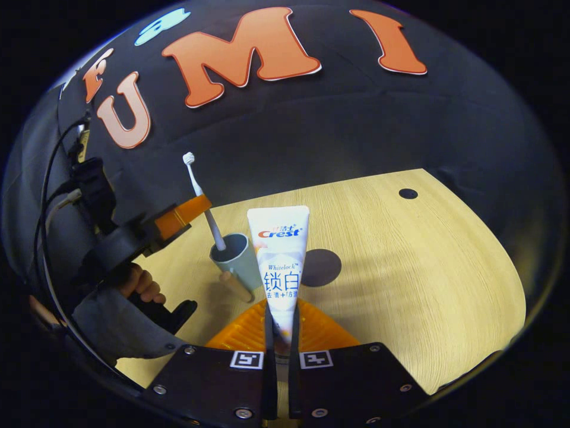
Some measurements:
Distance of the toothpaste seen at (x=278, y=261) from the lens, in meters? 0.113
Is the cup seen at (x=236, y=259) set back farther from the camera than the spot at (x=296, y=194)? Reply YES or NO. NO
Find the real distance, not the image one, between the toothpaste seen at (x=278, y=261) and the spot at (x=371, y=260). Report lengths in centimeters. 24.7
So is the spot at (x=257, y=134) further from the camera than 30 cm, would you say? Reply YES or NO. YES
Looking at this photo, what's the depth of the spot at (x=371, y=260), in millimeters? 297
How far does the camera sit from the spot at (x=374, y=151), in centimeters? 47.3
